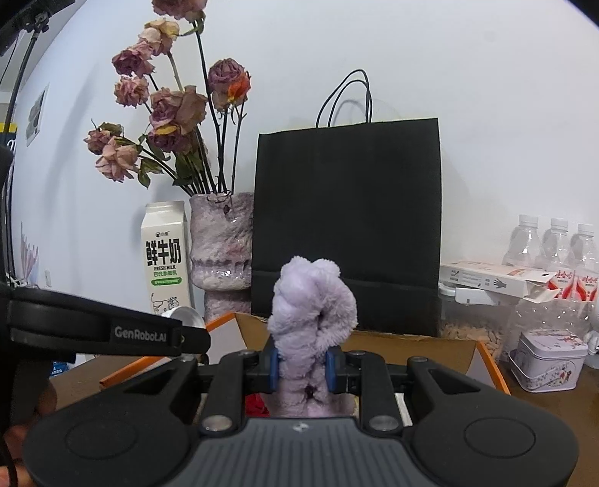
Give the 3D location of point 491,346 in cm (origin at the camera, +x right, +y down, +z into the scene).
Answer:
(24.7, 12.5, 28.4)

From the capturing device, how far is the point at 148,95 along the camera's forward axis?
411 mm

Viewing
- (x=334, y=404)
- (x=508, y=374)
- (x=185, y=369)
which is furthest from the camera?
(x=508, y=374)

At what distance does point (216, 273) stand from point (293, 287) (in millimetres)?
321

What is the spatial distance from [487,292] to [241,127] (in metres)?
0.494

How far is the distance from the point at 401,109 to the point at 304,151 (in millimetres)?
189

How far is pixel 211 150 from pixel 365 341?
0.420 meters

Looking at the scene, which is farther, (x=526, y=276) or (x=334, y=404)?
(x=526, y=276)

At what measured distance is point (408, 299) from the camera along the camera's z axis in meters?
0.310

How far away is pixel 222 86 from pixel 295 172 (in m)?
0.150

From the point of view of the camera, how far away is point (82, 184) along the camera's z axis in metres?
0.781

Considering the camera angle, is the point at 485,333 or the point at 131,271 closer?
the point at 485,333

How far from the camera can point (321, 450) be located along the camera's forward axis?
44 millimetres

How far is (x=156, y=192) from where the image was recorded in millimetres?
618

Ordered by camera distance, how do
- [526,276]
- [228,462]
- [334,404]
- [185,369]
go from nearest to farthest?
[228,462]
[185,369]
[334,404]
[526,276]

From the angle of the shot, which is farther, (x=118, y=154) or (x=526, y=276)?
(x=118, y=154)

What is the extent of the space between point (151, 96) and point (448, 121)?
440 millimetres

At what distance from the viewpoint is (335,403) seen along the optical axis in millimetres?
108

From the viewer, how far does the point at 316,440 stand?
0.047 meters

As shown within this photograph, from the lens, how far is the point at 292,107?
47.2cm

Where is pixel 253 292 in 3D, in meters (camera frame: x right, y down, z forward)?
(-0.066, 0.070, 0.401)

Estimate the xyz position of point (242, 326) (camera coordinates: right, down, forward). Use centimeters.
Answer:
(-7.8, 11.3, 37.4)

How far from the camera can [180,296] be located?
16.51 inches
